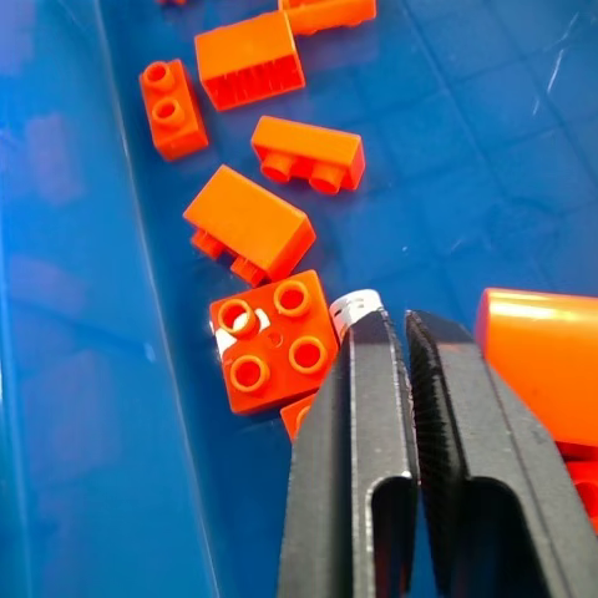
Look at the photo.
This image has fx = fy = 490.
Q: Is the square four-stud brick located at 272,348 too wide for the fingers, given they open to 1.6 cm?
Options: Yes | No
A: Yes
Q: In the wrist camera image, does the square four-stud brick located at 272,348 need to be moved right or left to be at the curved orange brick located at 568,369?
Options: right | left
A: right
